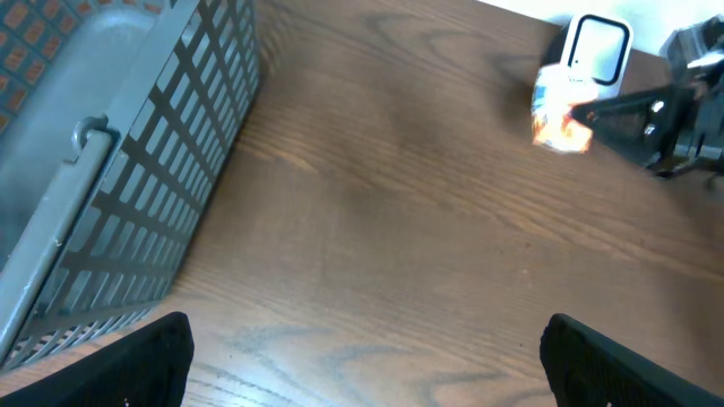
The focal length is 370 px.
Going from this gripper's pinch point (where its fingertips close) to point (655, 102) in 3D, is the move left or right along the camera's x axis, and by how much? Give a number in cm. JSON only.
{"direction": "right", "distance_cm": 24.8}

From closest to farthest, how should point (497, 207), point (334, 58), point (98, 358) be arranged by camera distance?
point (98, 358), point (497, 207), point (334, 58)

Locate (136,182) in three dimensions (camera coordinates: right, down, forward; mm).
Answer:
(-151, -14, 242)

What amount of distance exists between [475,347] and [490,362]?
0.024 metres

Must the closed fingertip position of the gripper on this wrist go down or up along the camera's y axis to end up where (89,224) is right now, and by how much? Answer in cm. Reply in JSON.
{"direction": "up", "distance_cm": 2.2}

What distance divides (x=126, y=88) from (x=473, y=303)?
16.35 inches

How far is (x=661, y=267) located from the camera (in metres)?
0.495

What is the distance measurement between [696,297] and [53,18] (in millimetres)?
895

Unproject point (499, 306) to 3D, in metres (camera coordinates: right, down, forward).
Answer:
(0.169, 0.129, 0.459)

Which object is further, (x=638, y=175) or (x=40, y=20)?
(x=638, y=175)

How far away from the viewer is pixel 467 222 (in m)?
0.483

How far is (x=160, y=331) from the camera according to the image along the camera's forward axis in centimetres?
8.6

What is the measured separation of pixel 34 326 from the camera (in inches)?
7.45

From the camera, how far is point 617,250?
49.5 centimetres

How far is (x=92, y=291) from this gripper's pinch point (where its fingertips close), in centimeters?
22.7

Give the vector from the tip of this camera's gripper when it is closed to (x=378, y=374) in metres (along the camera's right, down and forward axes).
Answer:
(0.017, 0.165, 0.330)

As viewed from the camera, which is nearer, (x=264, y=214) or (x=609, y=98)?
(x=609, y=98)

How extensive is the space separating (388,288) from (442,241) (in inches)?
3.67

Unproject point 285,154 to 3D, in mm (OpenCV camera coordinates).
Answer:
(-103, -65, 481)

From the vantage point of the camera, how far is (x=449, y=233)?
477 millimetres

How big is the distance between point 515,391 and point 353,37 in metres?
0.518

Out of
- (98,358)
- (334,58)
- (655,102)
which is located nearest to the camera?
(98,358)

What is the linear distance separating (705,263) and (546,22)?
16.65 inches

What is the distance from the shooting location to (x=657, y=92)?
1.012 feet

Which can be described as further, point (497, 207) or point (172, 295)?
point (497, 207)

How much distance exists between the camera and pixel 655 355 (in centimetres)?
46.3

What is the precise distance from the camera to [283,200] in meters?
0.465
